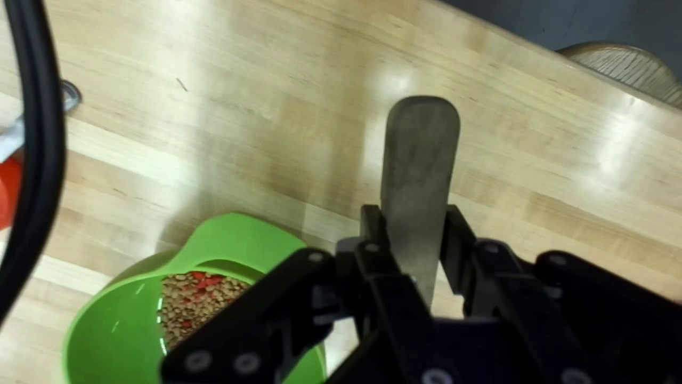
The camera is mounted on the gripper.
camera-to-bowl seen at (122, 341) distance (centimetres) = 32.8
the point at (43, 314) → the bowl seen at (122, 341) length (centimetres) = 9.9
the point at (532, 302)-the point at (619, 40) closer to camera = point at (532, 302)
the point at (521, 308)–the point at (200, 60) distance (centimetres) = 27.4
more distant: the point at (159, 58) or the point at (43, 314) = point at (43, 314)
